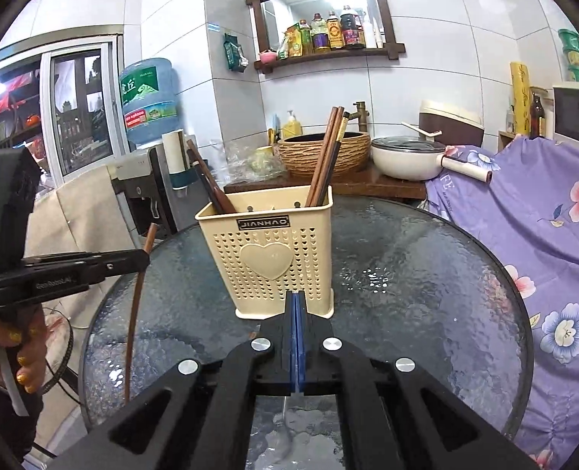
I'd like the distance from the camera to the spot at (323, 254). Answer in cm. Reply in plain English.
Measured from the camera, the spot at (323, 254) is 24.0 cm away.

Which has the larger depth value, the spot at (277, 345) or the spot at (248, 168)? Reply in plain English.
Of the spot at (277, 345) and the spot at (248, 168), the camera is farther from the spot at (248, 168).

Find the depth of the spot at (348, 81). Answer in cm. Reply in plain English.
The camera depth at the spot at (348, 81) is 96.3 cm.

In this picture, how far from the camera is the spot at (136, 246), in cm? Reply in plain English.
The camera sees the spot at (136, 246) at a depth of 106.5 cm.

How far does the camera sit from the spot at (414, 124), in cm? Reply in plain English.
Along the camera's viewing axis, the spot at (414, 124) is 94.5 cm out.

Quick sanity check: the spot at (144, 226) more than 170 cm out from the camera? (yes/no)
No.

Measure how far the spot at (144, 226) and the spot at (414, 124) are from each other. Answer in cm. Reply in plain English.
The vector from the spot at (144, 226) to the spot at (414, 124) has a length of 144.7 cm.

